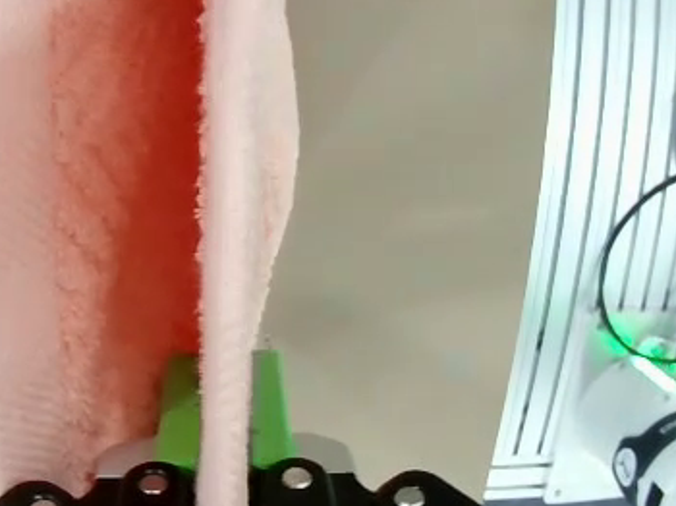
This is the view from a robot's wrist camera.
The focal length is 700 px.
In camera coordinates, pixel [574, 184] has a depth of 26.5 inches.
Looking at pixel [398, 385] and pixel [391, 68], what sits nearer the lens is pixel [391, 68].
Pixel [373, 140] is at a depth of 19.7 inches.
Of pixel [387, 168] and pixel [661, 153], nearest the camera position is pixel [387, 168].
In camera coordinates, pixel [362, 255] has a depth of 20.7 inches.
